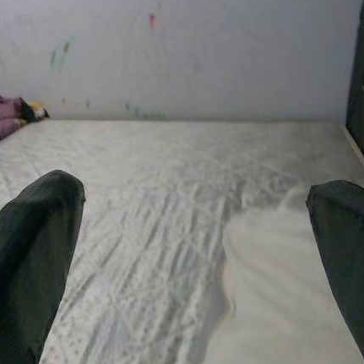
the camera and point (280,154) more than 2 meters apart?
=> no
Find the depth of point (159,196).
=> approx. 0.876 meters
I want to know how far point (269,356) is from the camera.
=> approx. 0.306 meters
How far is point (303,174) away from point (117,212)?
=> approx. 0.500 meters
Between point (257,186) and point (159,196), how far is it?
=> approx. 0.252 meters
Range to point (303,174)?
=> approx. 0.930 meters
